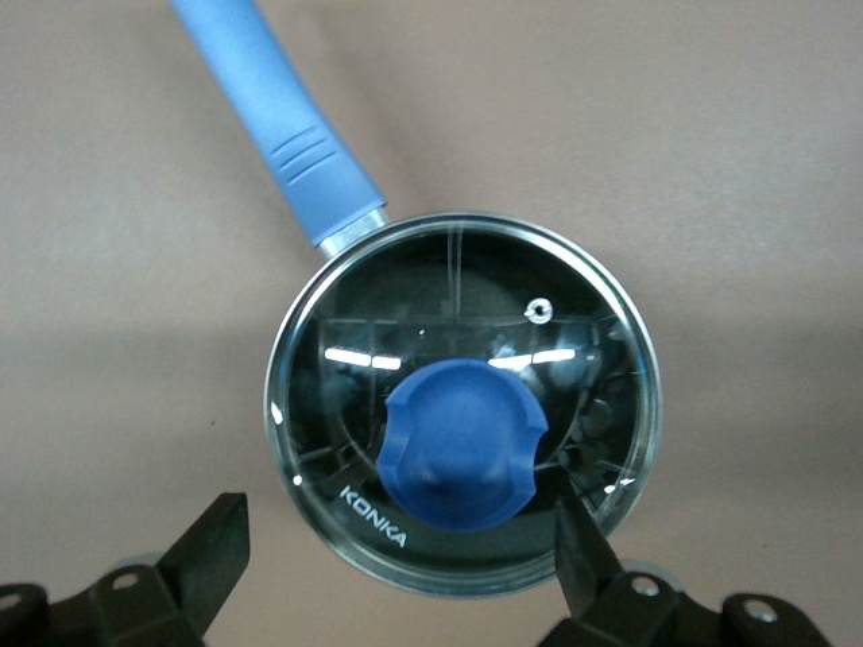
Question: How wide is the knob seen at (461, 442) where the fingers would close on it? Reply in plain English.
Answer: The breadth of the knob seen at (461, 442) is about 5.3 centimeters.

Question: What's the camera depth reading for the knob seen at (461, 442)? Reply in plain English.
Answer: The knob seen at (461, 442) has a depth from the camera of 18.6 centimeters.

